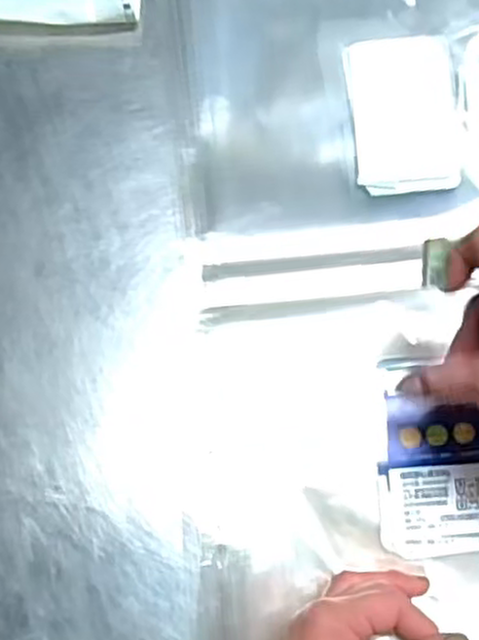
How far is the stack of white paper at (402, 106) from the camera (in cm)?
48.4
